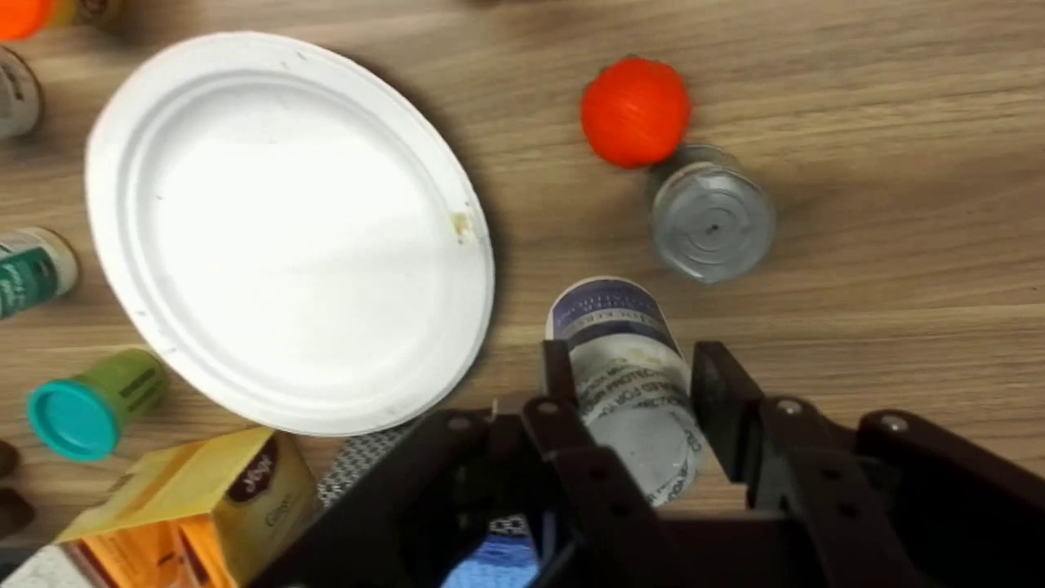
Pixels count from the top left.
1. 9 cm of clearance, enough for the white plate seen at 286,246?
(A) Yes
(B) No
(B)
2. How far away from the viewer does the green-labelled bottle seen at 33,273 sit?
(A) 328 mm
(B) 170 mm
(A)
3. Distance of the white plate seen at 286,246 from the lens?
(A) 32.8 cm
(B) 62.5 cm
(A)
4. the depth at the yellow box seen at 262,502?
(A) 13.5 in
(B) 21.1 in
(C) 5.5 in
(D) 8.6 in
(A)
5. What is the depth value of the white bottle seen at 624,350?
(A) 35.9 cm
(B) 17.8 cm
(B)
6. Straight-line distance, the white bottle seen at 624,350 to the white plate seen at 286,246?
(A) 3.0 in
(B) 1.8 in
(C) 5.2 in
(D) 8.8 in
(D)
